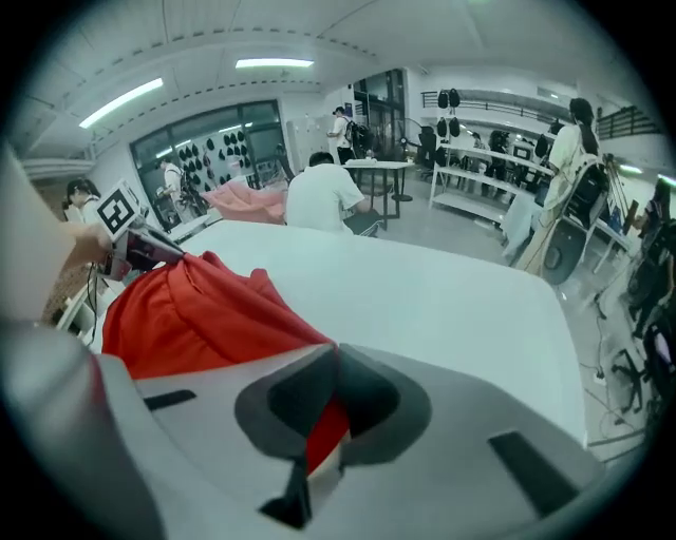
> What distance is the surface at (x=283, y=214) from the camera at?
1.70 m
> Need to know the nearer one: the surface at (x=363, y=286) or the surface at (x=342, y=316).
The surface at (x=342, y=316)
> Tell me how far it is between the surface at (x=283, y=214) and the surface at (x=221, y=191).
0.77 m
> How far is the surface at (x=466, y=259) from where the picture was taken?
0.18 m
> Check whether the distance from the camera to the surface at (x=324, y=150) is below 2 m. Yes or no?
No
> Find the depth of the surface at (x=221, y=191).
1.44 m
